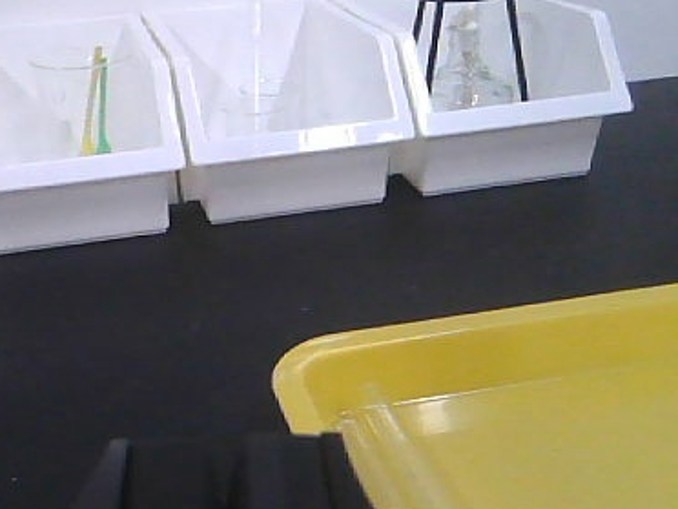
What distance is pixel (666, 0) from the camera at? Estimated at 92.9 cm.
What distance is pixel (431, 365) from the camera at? Estimated at 43.7 cm.
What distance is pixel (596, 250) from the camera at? Estimated at 59.7 cm.
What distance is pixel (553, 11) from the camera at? Estimated at 73.6 cm.
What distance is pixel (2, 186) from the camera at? Estimated at 55.1 cm.
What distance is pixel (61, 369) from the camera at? Estimated at 46.7 cm.
